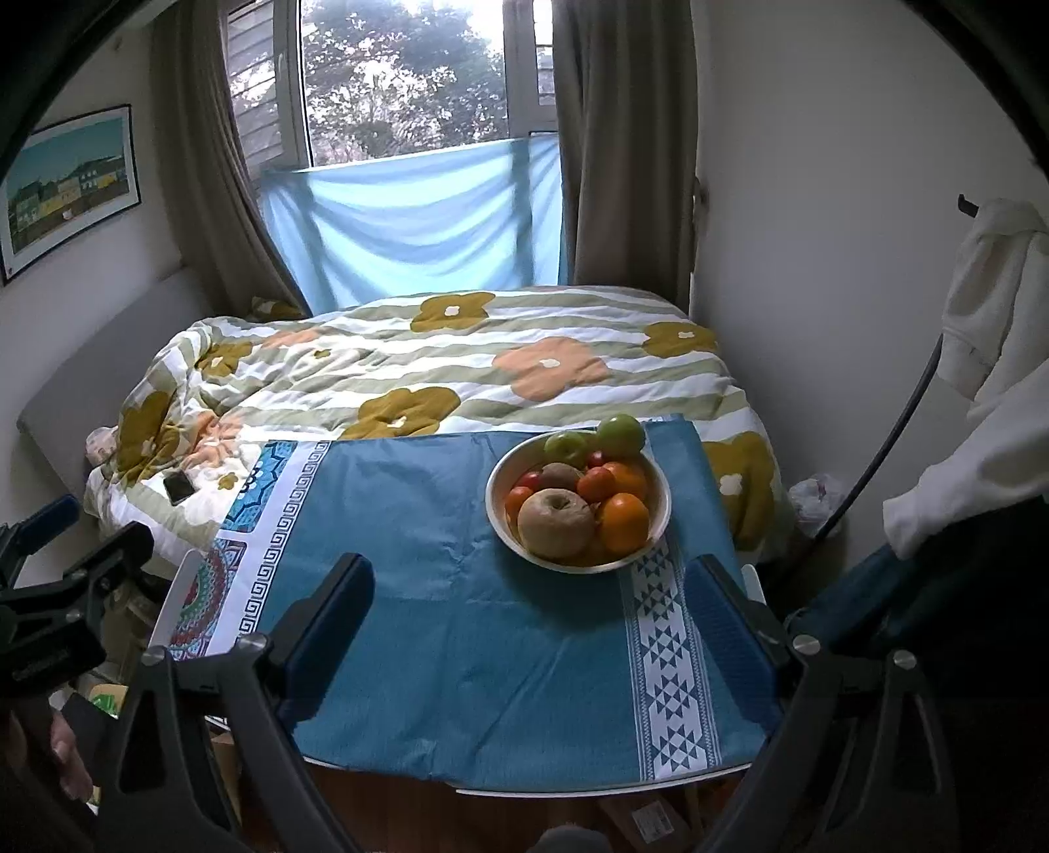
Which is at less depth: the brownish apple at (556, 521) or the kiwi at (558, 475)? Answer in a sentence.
Comparing how far the brownish apple at (556, 521) and the kiwi at (558, 475) are from the camera, the nearer is the brownish apple.
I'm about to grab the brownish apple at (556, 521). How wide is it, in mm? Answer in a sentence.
The width of the brownish apple at (556, 521) is 73 millimetres.
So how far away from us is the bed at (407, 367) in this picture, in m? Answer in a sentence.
From where the picture was taken, the bed at (407, 367) is about 1.053 metres away.
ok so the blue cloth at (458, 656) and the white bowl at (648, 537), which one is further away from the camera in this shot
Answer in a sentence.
Of the two, the blue cloth at (458, 656) and the white bowl at (648, 537), the farther is the white bowl.
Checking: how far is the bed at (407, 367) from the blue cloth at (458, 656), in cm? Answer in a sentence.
The bed at (407, 367) and the blue cloth at (458, 656) are 87.2 centimetres apart.
